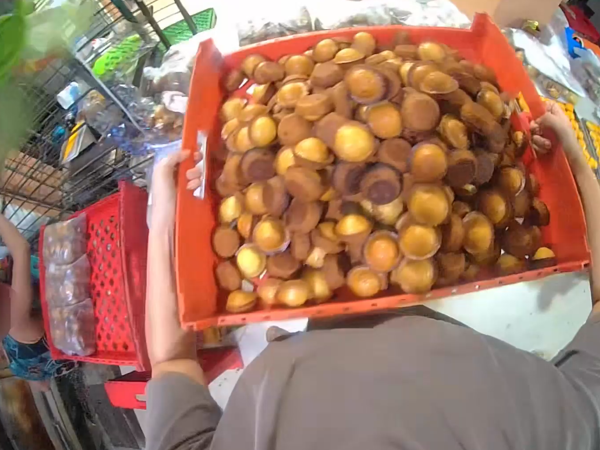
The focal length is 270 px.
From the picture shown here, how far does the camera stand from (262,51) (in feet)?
1.46

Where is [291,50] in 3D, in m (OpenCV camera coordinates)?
(-0.028, -0.328, 0.439)

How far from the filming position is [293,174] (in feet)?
1.00

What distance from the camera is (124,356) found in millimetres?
644

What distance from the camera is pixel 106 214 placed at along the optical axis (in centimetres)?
73.1

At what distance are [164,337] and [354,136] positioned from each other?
333mm

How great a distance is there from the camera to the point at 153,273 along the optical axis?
0.31 metres

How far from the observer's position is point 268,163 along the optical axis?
340 millimetres

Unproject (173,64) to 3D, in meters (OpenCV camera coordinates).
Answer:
(-0.363, -0.445, 0.603)

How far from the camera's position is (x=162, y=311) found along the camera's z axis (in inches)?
11.93

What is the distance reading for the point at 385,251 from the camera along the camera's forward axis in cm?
30.5

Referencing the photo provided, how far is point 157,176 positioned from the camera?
1.009 ft

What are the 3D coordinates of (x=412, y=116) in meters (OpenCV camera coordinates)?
(0.127, -0.130, 0.281)
